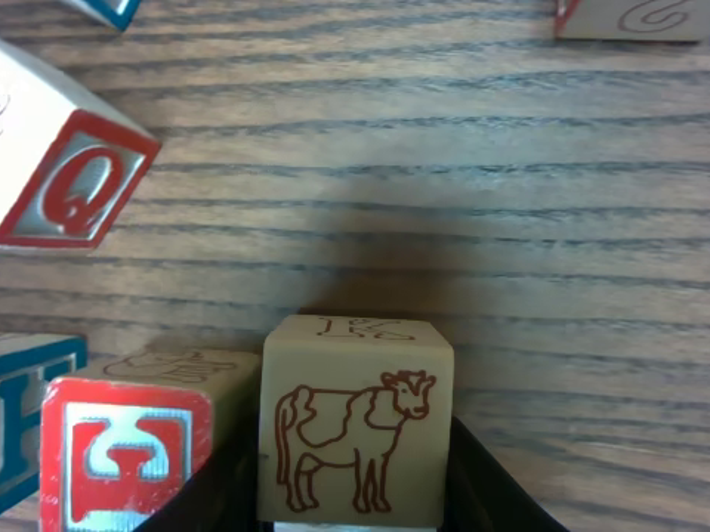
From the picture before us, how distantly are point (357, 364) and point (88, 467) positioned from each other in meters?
0.049

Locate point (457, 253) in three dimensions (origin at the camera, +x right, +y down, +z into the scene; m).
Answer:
(0.022, -0.003, 0.104)

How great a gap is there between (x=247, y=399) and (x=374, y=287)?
3.5 cm

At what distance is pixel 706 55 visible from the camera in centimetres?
9.8

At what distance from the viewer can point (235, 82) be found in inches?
4.26

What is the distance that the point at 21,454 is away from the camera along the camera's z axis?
0.093m

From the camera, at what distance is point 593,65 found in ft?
0.328

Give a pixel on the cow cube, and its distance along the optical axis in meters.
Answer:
(358, 429), 0.075 meters

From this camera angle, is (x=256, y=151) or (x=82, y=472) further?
(x=256, y=151)

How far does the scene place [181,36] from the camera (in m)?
0.109

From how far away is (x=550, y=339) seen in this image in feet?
0.334

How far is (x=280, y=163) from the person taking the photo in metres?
0.107

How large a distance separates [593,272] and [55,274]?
0.122 meters

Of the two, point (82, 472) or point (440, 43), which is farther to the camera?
point (440, 43)

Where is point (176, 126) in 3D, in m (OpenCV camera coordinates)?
(-0.041, -0.032, 0.110)

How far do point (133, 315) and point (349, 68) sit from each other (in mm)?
74

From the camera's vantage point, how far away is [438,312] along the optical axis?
0.104 metres
